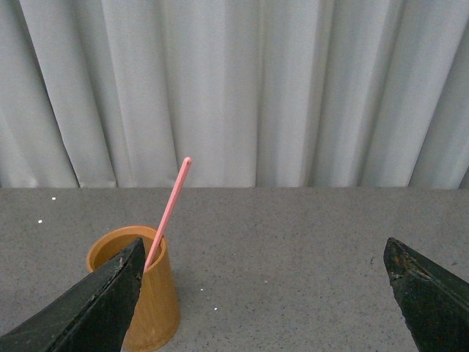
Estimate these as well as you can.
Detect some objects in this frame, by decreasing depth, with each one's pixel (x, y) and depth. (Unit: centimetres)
1. gray curtain: [94, 93]; 56.1 cm
2. orange cup: [154, 322]; 32.3 cm
3. pink straw: [186, 163]; 30.4 cm

